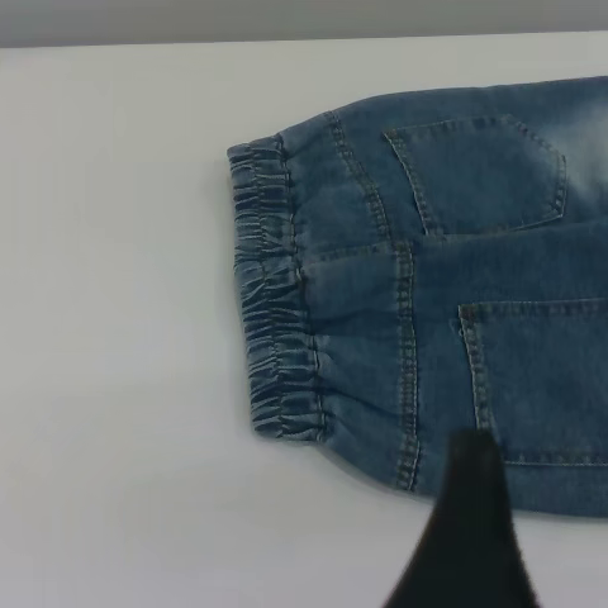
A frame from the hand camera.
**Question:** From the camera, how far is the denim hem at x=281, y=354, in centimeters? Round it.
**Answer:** 47 centimeters

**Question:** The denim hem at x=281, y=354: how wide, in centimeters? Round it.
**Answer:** 4 centimeters

